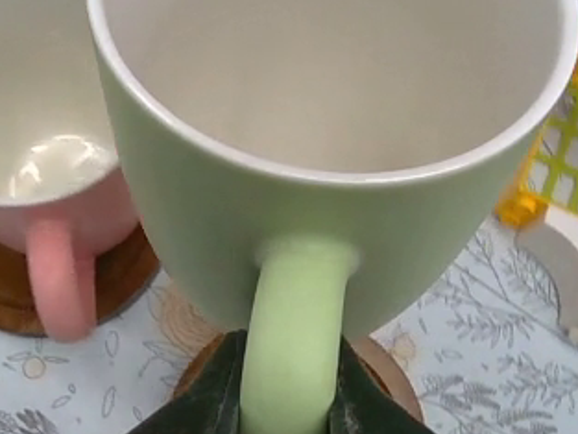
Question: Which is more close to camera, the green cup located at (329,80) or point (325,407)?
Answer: point (325,407)

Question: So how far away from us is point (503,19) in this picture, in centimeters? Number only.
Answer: 13.8

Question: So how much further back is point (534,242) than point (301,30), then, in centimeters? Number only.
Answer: 16.5

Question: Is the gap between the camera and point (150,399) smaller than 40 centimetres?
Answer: yep

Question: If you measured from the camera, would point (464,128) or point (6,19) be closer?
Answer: point (464,128)

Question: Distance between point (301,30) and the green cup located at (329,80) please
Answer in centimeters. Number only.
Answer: 1.4

